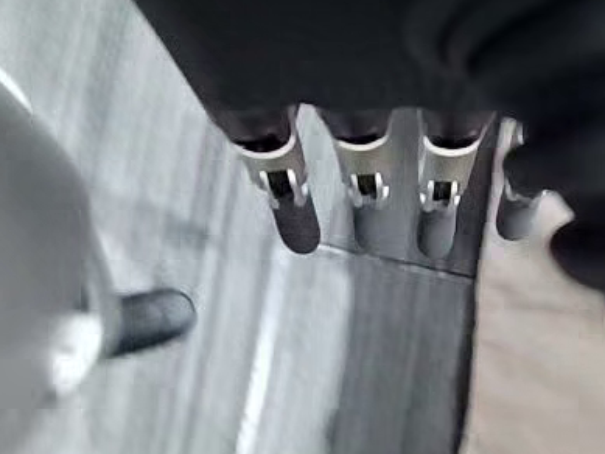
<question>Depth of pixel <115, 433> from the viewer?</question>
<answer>55.8 centimeters from the camera.</answer>
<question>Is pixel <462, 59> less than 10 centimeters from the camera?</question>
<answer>Yes.</answer>
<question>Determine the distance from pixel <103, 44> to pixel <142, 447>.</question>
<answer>Estimated: 46.3 centimeters.</answer>
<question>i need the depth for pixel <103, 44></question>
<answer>Approximately 62.4 centimeters.</answer>
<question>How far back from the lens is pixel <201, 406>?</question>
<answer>Maybe 57.1 centimeters.</answer>
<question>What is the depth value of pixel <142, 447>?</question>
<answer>I'd estimate 55.9 centimeters.</answer>
